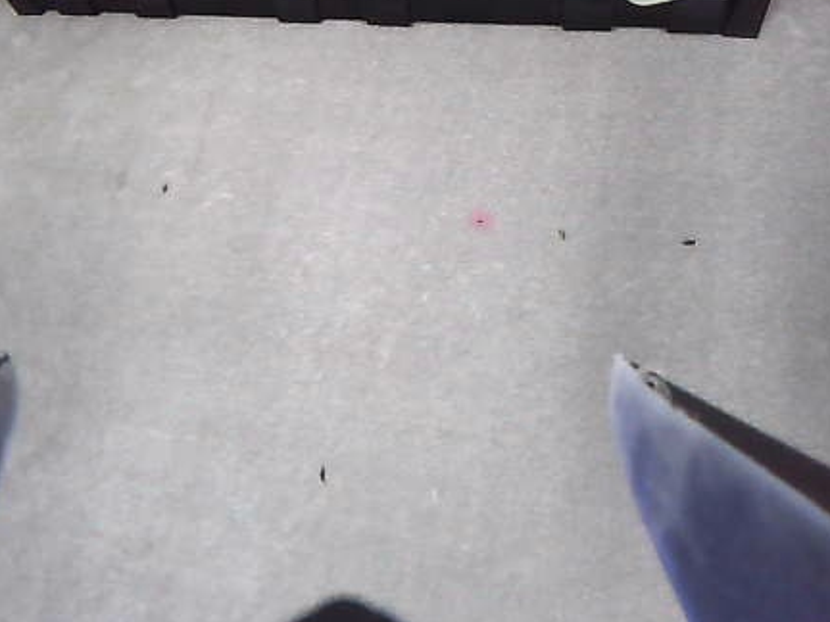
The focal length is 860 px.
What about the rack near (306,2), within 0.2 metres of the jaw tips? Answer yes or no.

No

